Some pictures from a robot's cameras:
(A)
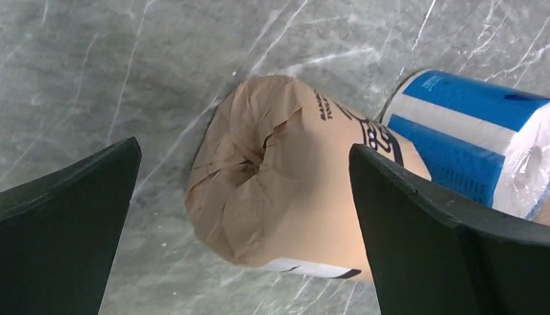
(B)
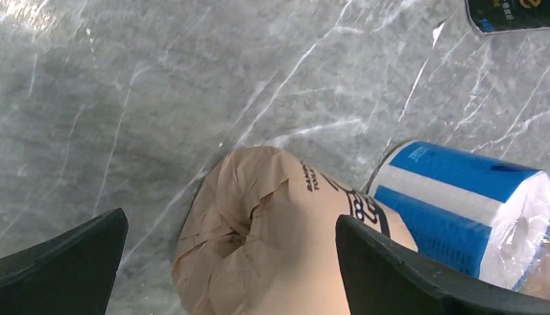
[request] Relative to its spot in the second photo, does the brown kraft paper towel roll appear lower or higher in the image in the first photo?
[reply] higher
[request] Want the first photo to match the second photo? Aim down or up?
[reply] up
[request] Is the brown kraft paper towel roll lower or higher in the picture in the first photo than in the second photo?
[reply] higher
